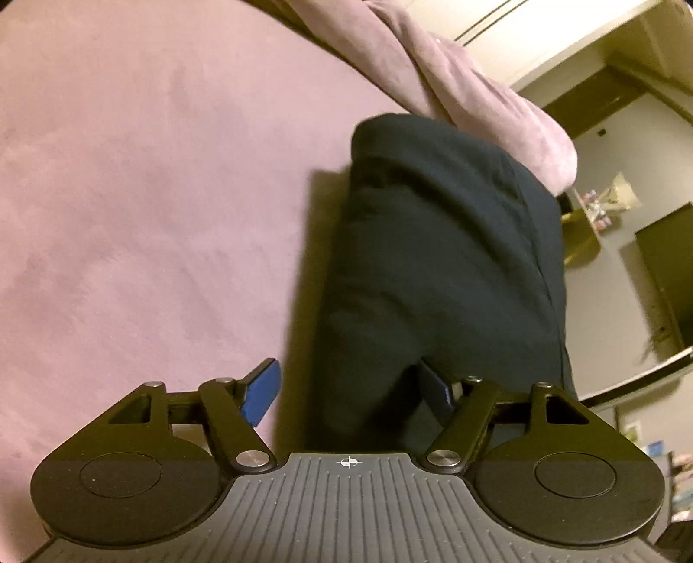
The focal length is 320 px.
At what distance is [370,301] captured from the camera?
0.17m

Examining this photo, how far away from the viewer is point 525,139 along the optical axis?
0.60 m

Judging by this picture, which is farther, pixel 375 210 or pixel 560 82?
pixel 560 82

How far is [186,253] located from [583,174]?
3024 mm

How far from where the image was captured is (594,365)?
1.50 meters

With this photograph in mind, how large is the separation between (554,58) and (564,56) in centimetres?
8.8

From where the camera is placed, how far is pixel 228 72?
0.32 meters

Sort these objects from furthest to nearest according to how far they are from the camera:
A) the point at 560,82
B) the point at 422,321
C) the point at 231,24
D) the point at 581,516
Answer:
1. the point at 560,82
2. the point at 231,24
3. the point at 422,321
4. the point at 581,516

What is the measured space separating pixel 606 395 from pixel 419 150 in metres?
1.68

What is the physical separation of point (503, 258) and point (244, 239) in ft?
0.61

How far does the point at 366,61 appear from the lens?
1.762 ft

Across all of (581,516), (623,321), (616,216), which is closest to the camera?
(581,516)

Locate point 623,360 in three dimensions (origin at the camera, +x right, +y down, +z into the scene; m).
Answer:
(1.566, 0.421, 1.357)

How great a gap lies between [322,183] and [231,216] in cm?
11.6

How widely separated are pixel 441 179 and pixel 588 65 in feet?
13.63

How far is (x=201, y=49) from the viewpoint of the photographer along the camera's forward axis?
1.012 feet

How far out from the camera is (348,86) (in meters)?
0.49

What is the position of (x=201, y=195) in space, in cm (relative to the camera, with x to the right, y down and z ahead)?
(-11.6, -7.2, 23.2)

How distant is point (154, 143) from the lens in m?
0.22

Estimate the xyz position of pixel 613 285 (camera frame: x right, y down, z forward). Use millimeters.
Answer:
(1688, -8, 1605)

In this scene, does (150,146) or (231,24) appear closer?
(150,146)

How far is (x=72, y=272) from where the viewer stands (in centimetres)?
15.0

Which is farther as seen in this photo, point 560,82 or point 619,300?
point 560,82
